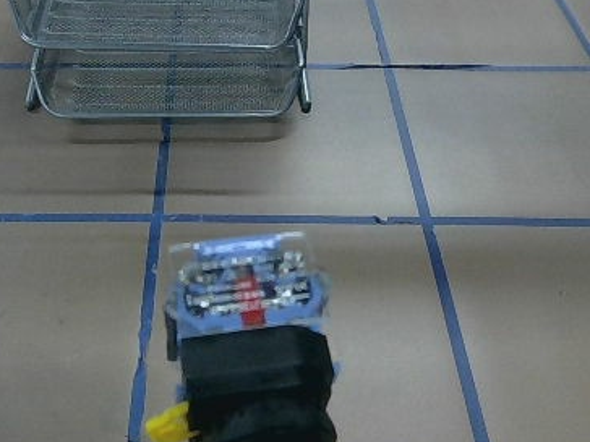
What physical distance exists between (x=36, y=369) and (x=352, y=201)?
1.032 feet

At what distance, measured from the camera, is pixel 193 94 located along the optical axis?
0.780m

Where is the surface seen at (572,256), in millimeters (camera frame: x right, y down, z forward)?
(238, 31, 666)

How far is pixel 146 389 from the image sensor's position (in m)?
0.538

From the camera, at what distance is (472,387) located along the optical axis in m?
0.562

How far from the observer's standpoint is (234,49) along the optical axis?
706mm

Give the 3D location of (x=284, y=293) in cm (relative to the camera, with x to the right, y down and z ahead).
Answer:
(-0.3, 1.7, 17.5)

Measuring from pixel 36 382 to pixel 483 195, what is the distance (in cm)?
43.0

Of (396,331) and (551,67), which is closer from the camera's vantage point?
(396,331)

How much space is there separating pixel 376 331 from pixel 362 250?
0.086m

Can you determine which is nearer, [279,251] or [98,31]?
[279,251]

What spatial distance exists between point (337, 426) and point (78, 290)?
23.3cm

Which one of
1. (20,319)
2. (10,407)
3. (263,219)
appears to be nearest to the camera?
(10,407)

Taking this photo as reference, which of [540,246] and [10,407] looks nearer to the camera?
[10,407]

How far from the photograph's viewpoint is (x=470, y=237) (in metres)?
0.673

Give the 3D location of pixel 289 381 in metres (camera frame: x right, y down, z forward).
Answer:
(-0.001, 0.035, 0.161)

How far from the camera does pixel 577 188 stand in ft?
2.392

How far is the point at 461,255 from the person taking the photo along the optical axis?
657mm

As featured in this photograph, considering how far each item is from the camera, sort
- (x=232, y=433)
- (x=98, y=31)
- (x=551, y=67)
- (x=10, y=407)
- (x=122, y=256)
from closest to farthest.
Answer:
(x=232, y=433)
(x=10, y=407)
(x=122, y=256)
(x=98, y=31)
(x=551, y=67)

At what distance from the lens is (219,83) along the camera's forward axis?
0.796 metres

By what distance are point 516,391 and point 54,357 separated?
343 mm

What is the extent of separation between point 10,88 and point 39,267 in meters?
0.263

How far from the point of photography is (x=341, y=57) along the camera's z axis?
86.2 centimetres
